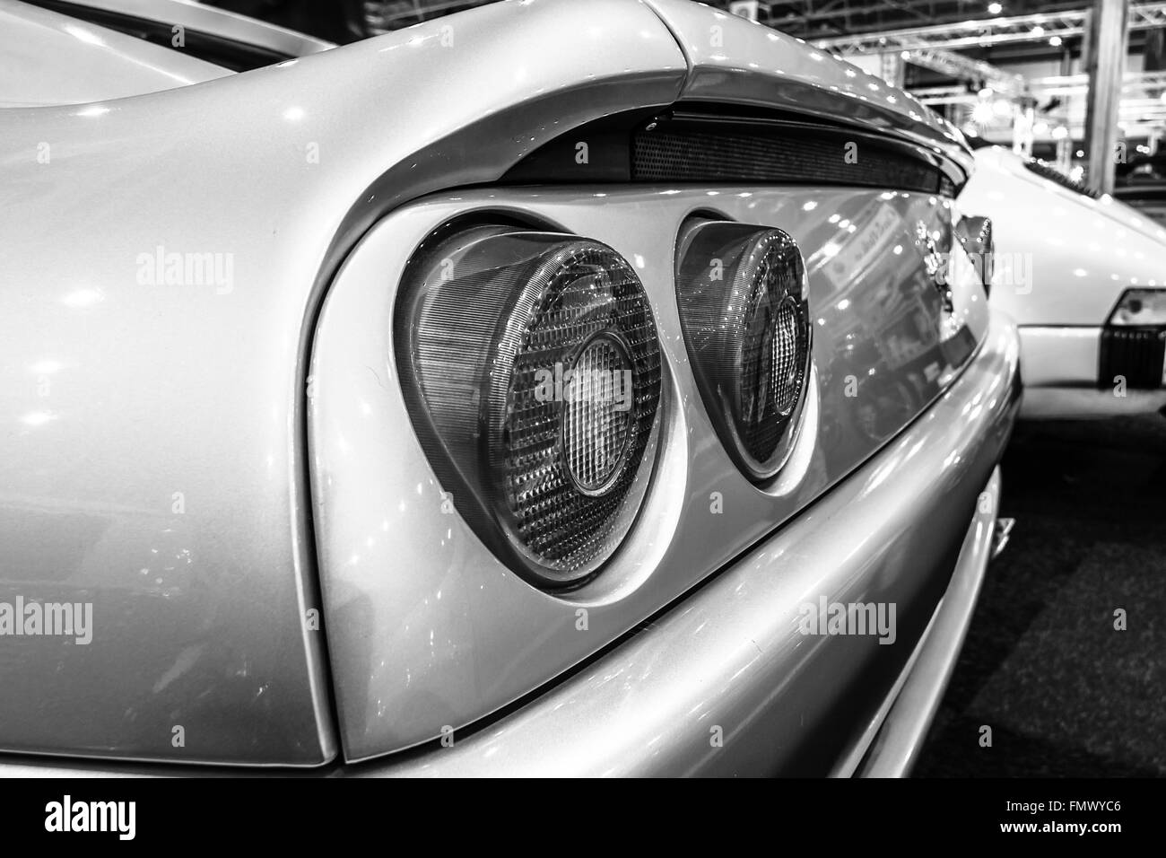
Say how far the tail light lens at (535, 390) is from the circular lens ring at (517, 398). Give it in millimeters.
11 mm
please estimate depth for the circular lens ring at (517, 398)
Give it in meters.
0.669 m
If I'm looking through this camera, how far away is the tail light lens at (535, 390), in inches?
26.6 in
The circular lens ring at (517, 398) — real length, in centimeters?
17.0 cm
